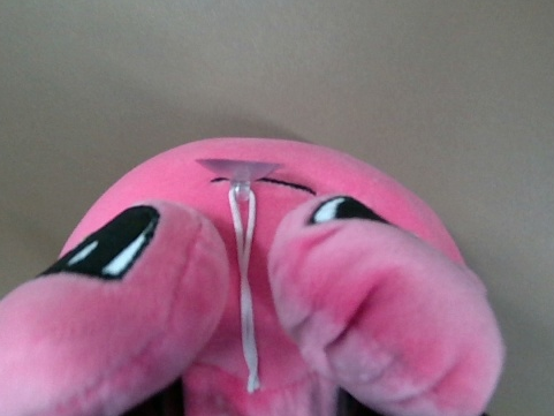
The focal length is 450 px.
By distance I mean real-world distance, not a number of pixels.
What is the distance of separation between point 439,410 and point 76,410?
0.087 metres

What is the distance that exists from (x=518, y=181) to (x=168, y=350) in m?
0.209

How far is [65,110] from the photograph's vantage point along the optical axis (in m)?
0.266

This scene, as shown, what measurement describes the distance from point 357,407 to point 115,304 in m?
0.066

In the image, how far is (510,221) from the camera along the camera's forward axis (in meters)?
0.245

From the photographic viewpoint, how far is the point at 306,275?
0.401ft

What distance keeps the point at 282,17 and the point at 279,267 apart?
16.4 cm

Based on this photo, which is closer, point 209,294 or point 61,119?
point 209,294

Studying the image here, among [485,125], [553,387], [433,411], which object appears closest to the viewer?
[433,411]

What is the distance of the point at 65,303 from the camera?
11.5 cm

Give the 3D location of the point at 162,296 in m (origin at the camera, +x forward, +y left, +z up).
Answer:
(0.126, 0.032, -0.025)

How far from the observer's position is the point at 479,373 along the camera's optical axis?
105 mm

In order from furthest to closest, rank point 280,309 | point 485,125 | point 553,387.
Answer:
point 553,387
point 485,125
point 280,309

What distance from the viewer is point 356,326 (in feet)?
0.371

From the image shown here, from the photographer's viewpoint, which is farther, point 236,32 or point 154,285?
point 236,32

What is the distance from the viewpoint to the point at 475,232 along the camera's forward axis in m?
0.249

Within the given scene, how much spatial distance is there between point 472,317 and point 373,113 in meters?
0.157

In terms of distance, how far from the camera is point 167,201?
0.159m

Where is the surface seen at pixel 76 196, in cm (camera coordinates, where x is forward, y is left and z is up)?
(27.5, 12.2, 0.7)

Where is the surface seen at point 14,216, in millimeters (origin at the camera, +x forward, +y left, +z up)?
(283, 163, -5)

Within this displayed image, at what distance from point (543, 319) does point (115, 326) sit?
24.2 cm

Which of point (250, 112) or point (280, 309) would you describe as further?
point (250, 112)

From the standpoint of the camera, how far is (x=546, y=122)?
0.234m
